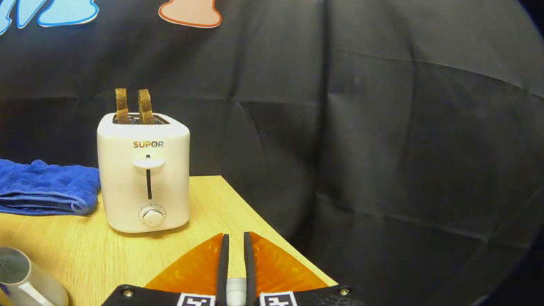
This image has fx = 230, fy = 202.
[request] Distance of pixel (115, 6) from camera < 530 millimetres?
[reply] yes
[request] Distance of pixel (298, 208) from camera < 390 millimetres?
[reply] no
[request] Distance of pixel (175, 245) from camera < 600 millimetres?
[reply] yes
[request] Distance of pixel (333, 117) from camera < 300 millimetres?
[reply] no
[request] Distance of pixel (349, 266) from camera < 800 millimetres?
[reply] yes
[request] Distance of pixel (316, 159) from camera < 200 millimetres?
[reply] no
